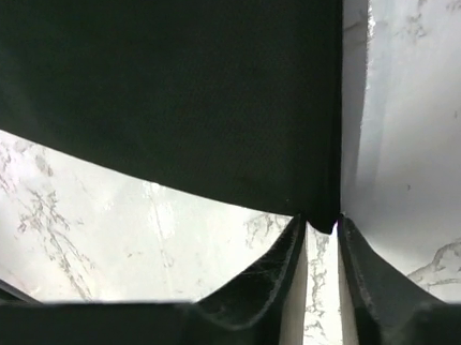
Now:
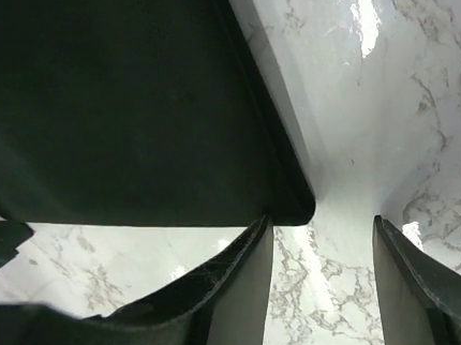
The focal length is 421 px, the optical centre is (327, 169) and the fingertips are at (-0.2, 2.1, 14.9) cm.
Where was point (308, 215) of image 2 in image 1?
[331, 222]
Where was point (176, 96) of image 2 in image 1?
[237, 65]
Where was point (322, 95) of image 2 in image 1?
[405, 113]
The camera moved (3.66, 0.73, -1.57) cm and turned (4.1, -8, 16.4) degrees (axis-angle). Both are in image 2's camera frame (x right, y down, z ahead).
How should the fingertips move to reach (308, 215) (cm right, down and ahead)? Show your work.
In image 1: (331, 222)
Lens distortion: small
Without the rotation = (331, 222) rotated by (-4.1, 8, -16.4) degrees = (409, 242)
Parallax in x = 409 − 308 = 101 px
Pixels from centre = 409 − 327 = 82 px
Depth = (focal length × move right − pixels from centre × move ahead) / parallax = (421 × 3.66 − 82 × (-1.57)) / 101 = (1540.86 − (-128.74)) / 101 = 1669.6 / 101 = 16.5 cm
Right of the camera = (x − centre x) × depth / focal length = (308 − 327) × 16.5 / 421 = -0.7 cm
Down from the camera = (y − centre y) × depth / focal length = (215 − 169) × 16.5 / 421 = 1.8 cm
From the fingertips = (right, down, depth) − fingertips = (-0.7, 1.8, 16.5) − (-0.2, 2.1, 14.9) = (-0.5, -0.3, 1.6) cm
Between the fingers? maybe
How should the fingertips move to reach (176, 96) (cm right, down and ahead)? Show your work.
In image 1: (237, 65)
Lens distortion: small
Without the rotation = (237, 65) rotated by (-4.1, 8, -16.4) degrees = (277, 118)
Parallax in x = 277 − 176 = 101 px
Pixels from centre = 277 − 327 = -50 px
Depth = (focal length × move right − pixels from centre × move ahead) / parallax = (421 × 3.66 − (-50) × (-1.57)) / 101 = (1540.86 − 78.5) / 101 = 1462.36 / 101 = 14.5 cm
Right of the camera = (x − centre x) × depth / focal length = (176 − 327) × 14.5 / 421 = -5.2 cm
Down from the camera = (y − centre y) × depth / focal length = (96 − 169) × 14.5 / 421 = -2.5 cm
From the fingertips = (right, down, depth) − fingertips = (-5.2, -2.5, 14.5) − (-0.2, 2.1, 14.9) = (-5.0, -4.6, -0.4) cm
Between the fingers? no
